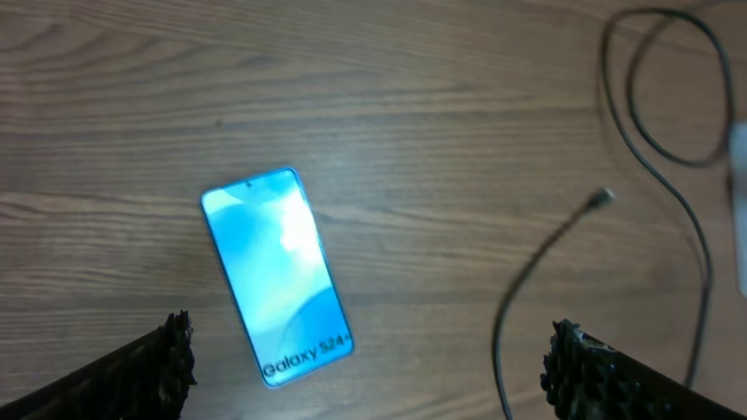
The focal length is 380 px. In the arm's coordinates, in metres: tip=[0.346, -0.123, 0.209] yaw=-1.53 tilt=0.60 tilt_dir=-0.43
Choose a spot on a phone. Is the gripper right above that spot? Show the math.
Phone: pixel (258, 211)
Going straight down, the gripper lands at: (292, 271)
Offset right in the image ~ -0.027 m
Offset up in the image ~ 0.046 m
Image right, in the arm's axes = (cos(yaw), sin(yaw)) = (cos(-1.53), sin(-1.53)) = (0.041, -0.999)
Image up, in the arm's axes = (-sin(yaw), cos(yaw)) = (0.999, 0.041)
Move = offset right * image right + offset up * image up = -0.027 * (0.041, -0.999) + 0.046 * (0.999, 0.041) = (0.045, 0.029) m
New position = tip + move = (0.346, -0.123) + (0.045, 0.029) = (0.391, -0.094) m
Distance to move = sqrt(0.045**2 + 0.029**2) = 0.054 m
Lined up (within 0.02 m)? 0.054 >= 0.02, so no
